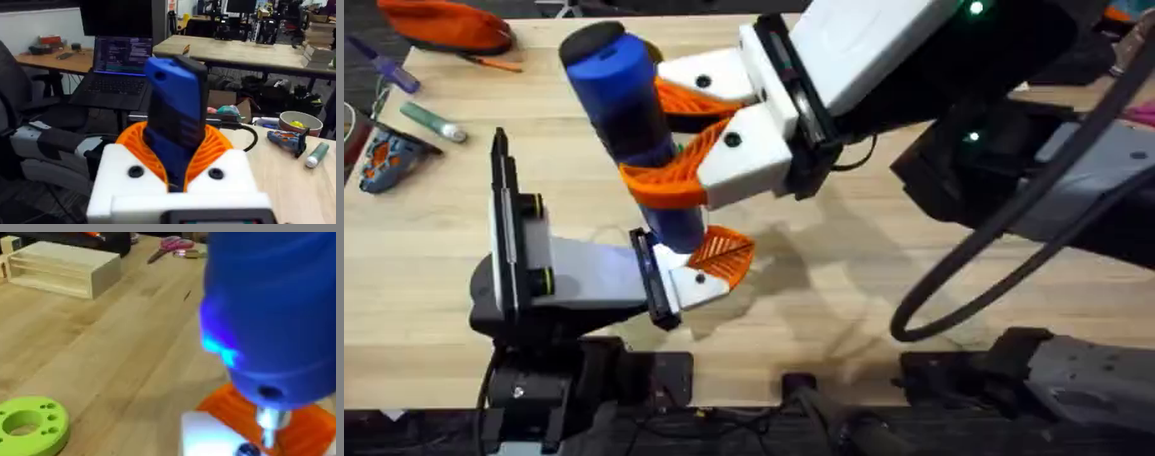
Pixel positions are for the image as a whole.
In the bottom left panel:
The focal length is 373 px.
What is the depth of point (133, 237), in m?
0.943
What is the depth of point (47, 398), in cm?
43.4
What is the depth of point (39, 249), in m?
0.725
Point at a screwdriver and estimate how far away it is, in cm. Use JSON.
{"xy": [289, 275], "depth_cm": 9.8}
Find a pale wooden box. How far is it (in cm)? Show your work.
Position in the image: (54, 267)
Opposite edges: (7, 259), (119, 279)
Apparent span = √((119 − 7)² + (279 − 259)²) = 114 px
Real span ≈ 21.2 cm
Depth = focal length × real span ÷ apparent span = 373 × 21.2 ÷ 114 = 69.4 cm
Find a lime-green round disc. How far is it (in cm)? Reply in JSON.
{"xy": [23, 432], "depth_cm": 38.1}
